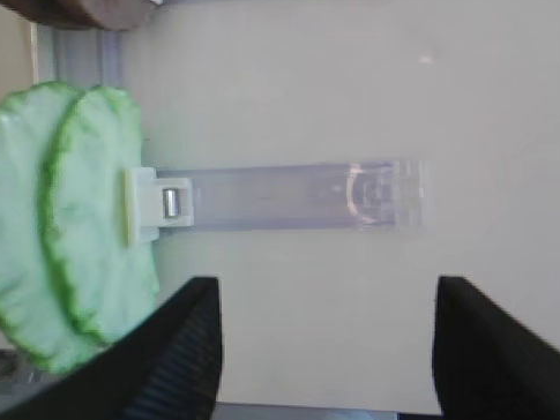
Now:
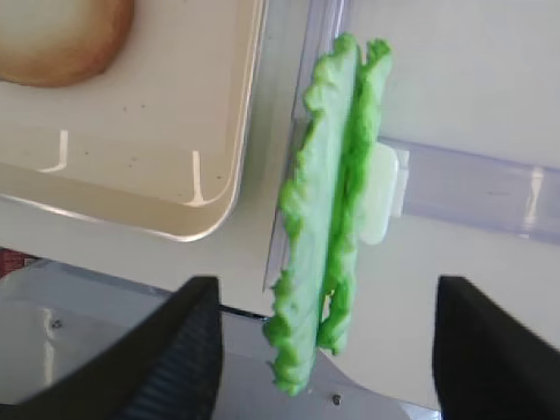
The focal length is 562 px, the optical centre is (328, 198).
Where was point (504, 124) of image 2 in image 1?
[256, 138]
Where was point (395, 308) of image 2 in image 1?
hidden
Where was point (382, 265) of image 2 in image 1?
hidden
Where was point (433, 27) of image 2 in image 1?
[184, 76]
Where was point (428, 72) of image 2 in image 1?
[189, 111]
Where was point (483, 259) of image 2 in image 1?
[270, 254]
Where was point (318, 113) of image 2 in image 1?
out of view
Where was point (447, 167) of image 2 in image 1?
[222, 184]
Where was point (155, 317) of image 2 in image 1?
on the gripper
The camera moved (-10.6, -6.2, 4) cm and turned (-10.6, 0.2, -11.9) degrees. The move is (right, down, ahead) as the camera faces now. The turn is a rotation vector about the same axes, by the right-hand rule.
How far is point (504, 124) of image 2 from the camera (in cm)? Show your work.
Same point in image 1: (256, 138)
Lens distortion: small
Without the rotation = (256, 138) rotated by (10.6, -0.2, 11.9) degrees = (277, 16)
Parallax in x = 277 − 504 = -227 px
Pixels from centre = 277 − 328 = -51 px
Depth = (focal length × move right − pixels from centre × move ahead) / parallax = (562 × (-10.6) − (-51) × 4) / (-227) = (-5957.2 − (-204)) / (-227) = -5753.2 / (-227) = 25.3 cm
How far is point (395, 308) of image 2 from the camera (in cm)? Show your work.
Same point in image 1: hidden, so can't triangulate
Estimated depth ≈ 27.8 cm
